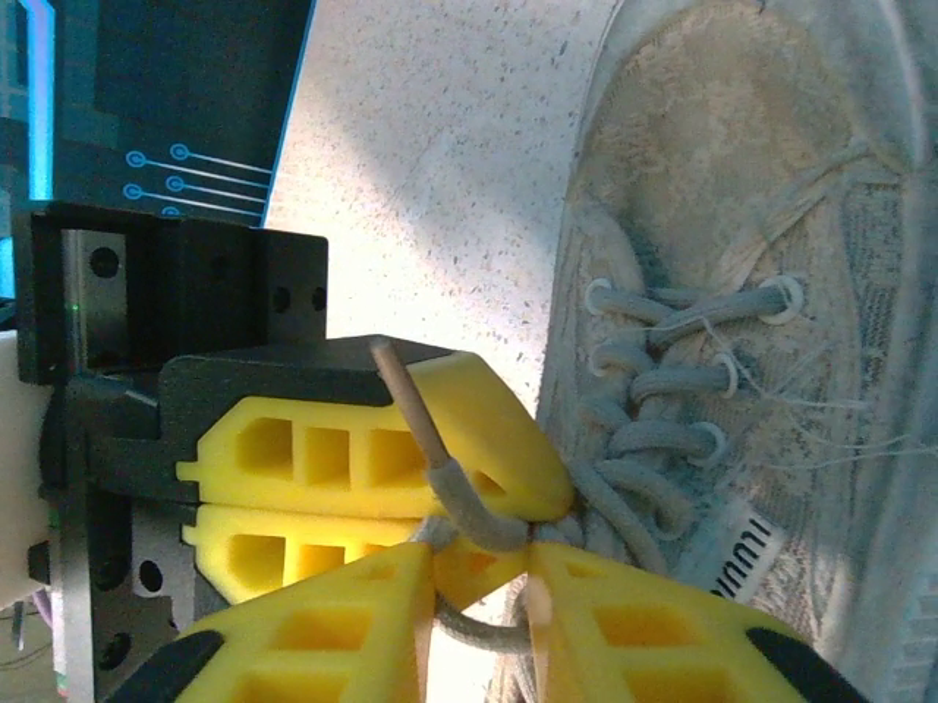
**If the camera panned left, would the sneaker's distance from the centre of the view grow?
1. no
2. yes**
2

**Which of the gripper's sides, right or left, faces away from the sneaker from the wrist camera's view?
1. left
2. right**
1

